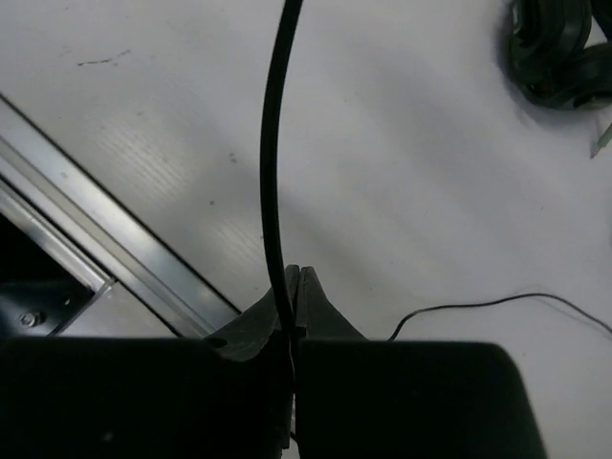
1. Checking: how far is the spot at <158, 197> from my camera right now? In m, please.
0.284
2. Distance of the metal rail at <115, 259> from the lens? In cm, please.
26.8
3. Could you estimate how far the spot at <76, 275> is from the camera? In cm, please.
25.7
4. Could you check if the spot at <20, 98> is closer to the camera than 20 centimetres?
nope
